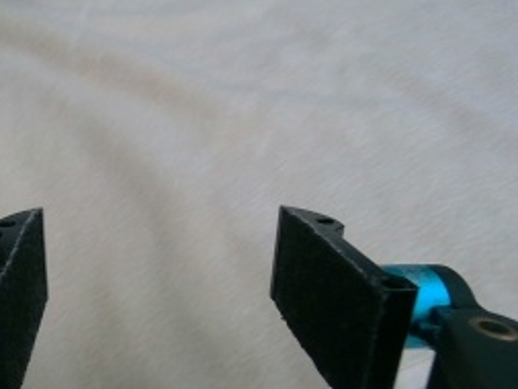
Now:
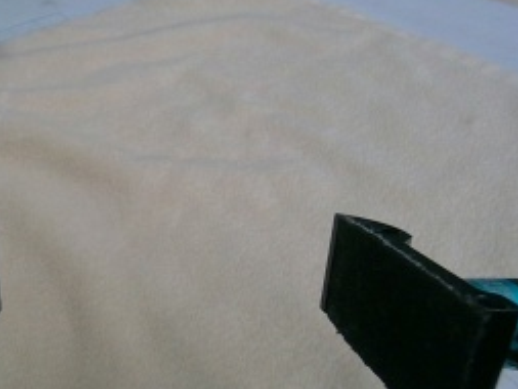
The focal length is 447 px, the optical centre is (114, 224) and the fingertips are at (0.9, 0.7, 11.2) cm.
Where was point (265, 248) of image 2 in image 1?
[359, 184]
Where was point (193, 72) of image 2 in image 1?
[283, 7]
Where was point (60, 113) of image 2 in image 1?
[140, 37]
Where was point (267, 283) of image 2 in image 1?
[361, 218]
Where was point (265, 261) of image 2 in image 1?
[358, 197]
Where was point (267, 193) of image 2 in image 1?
[362, 131]
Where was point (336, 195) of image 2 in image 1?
[439, 139]
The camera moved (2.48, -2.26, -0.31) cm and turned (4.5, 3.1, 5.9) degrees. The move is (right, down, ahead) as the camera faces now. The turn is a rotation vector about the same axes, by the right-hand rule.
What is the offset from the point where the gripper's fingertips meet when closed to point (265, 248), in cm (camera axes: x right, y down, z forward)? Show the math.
Same point in image 1: (359, 184)
Lens distortion: small
Corrected for the turn = (359, 184) rotated by (-4.5, -3.1, -5.9) degrees = (324, 197)
Disparity in x = 324 − 265 = 59 px
Pixels from centre = 324 − 114 = 210 px
Depth = (focal length × move right − pixels from centre × move ahead) / disparity = (447 × 2.48 − 210 × (-0.31)) / 59 = (1108.56 − (-65.1)) / 59 = 1173.66 / 59 = 19.9 cm
Right of the camera = (x − centre x) × depth / focal length = (265 − 114) × 19.9 / 447 = 6.7 cm
Down from the camera = (y − centre y) × depth / focal length = (248 − 224) × 19.9 / 447 = 1.1 cm
Offset = (right, down, depth) − fingertips = (6.7, 1.1, 19.9) − (0.9, 0.7, 11.2) = (5.8, 0.4, 8.7) cm
Is that point where the fingertips would close? no
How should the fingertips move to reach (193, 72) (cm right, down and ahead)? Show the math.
Same point in image 1: (283, 7)
Lens distortion: small
Corrected for the turn = (283, 7) rotated by (-4.5, -3.1, -5.9) degrees = (231, 38)
Disparity in x = 231 − 193 = 38 px
Pixels from centre = 231 − 114 = 117 px
Depth = (focal length × move right − pixels from centre × move ahead) / disparity = (447 × 2.48 − 117 × (-0.31)) / 38 = (1108.56 − (-36.27)) / 38 = 1144.83 / 38 = 30.1 cm
Right of the camera = (x − centre x) × depth / focal length = (193 − 114) × 30.1 / 447 = 5.3 cm
Down from the camera = (y − centre y) × depth / focal length = (72 − 224) × 30.1 / 447 = -10.2 cm
Offset = (right, down, depth) − fingertips = (5.3, -10.2, 30.1) − (0.9, 0.7, 11.2) = (4.4, -10.9, 18.9) cm
Is that point where the fingertips would close? no
